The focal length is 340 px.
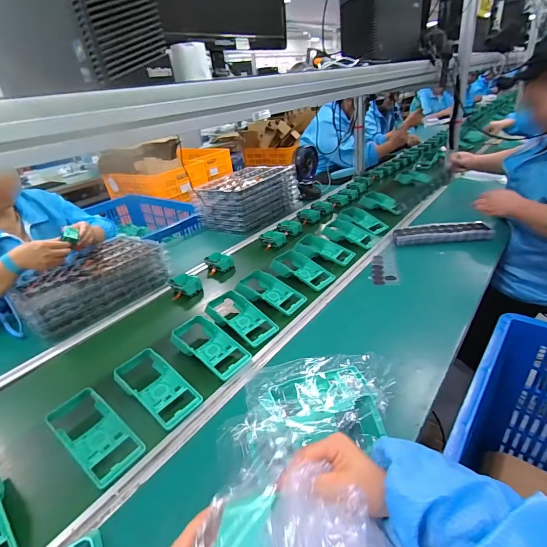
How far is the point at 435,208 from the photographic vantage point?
4.350 ft

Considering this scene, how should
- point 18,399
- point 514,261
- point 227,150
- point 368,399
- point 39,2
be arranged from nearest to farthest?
1. point 368,399
2. point 39,2
3. point 18,399
4. point 514,261
5. point 227,150

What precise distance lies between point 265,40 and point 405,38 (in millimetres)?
663

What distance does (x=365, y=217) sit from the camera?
1.229 metres

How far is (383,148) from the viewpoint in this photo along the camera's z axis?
204.1cm

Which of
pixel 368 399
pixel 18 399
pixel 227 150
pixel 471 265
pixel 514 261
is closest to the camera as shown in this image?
pixel 368 399

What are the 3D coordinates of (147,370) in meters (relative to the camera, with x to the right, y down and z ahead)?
(-0.259, 0.203, 0.696)

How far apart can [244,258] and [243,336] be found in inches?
21.22

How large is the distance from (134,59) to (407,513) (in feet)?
1.896

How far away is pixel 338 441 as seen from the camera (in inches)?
13.05

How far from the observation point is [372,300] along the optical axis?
2.819 ft

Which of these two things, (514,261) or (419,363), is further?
(514,261)

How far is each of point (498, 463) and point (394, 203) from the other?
0.908 meters

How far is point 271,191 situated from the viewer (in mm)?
1338

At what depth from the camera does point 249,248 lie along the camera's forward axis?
121.8 cm

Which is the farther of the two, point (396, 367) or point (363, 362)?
point (396, 367)

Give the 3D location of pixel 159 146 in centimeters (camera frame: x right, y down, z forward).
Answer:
(-78.7, -87.7, 238.7)

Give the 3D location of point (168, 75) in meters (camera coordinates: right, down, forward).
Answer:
(-0.141, -0.265, 0.466)

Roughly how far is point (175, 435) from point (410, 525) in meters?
0.396

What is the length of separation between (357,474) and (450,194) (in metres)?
1.213

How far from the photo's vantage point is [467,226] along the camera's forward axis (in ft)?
3.542

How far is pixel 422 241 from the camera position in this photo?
1027 millimetres

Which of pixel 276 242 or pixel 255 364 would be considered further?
pixel 276 242
